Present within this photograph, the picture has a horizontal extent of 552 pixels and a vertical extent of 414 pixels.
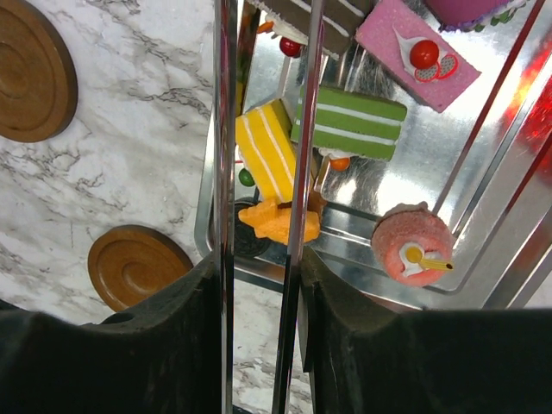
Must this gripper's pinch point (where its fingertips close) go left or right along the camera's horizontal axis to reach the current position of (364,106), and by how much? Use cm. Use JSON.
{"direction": "right", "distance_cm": 5.7}

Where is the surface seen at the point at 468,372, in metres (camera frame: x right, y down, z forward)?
(0.017, 0.015, 0.030)

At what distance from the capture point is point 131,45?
0.239 m

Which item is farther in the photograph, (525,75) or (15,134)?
(15,134)

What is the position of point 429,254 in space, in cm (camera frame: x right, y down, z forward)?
(10.0, 3.0, 22.2)

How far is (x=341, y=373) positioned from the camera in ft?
0.193

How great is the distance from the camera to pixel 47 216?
32.2 centimetres

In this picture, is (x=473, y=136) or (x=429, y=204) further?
(x=429, y=204)

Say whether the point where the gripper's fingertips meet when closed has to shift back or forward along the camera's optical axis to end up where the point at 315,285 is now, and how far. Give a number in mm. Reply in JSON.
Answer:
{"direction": "back", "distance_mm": 54}

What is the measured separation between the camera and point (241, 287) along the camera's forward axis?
0.310 m

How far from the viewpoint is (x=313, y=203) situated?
10.05 inches

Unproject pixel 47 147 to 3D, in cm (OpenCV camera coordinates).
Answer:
(-19.9, -5.3, 29.0)

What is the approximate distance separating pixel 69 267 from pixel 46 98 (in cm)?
17.3

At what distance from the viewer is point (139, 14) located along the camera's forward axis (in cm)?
22.9

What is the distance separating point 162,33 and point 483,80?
210 millimetres

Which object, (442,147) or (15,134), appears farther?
(15,134)

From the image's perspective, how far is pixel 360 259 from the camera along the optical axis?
0.893 feet

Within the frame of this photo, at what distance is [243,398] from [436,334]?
0.400 m

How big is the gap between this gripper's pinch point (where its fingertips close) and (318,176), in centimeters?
11.6

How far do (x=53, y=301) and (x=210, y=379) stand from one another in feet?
1.199

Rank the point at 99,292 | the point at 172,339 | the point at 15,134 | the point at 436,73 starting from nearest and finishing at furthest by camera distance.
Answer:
1. the point at 172,339
2. the point at 436,73
3. the point at 15,134
4. the point at 99,292

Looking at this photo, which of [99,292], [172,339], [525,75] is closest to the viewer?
[172,339]

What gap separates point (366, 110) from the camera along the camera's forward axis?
0.198 m

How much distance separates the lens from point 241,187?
0.876 feet

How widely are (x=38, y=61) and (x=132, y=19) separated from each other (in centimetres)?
8.2

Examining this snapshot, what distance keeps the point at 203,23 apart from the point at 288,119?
8.6 centimetres

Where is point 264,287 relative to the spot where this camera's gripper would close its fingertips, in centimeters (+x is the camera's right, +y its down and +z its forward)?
(-0.5, 5.1, 14.7)
